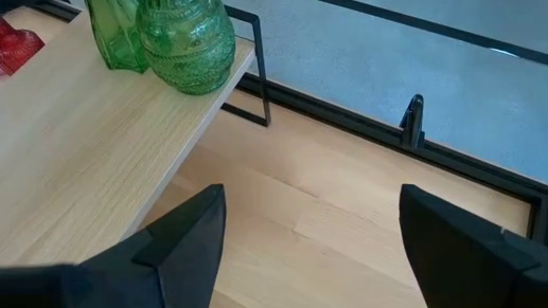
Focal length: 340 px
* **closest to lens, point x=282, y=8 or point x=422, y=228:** point x=422, y=228
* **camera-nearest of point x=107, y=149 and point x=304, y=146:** point x=107, y=149
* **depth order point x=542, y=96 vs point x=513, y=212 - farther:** point x=542, y=96
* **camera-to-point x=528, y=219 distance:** 38.3 cm
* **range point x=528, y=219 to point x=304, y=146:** 26.8 cm
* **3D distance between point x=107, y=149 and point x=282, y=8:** 170.3 cm
